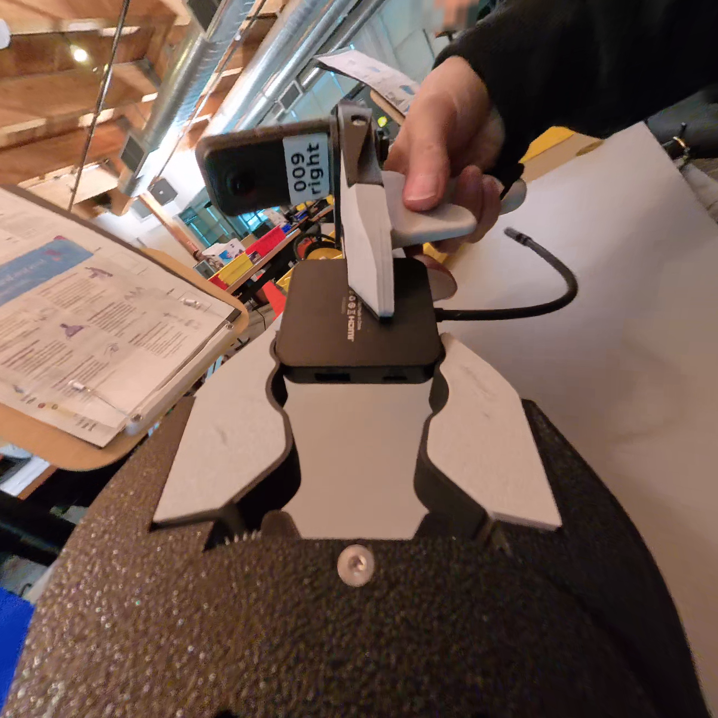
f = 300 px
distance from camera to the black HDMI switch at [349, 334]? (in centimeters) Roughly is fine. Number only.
11

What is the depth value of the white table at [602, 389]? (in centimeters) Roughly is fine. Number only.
19

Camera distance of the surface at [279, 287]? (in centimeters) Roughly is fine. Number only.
378

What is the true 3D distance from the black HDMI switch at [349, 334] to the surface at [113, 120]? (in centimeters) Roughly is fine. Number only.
706

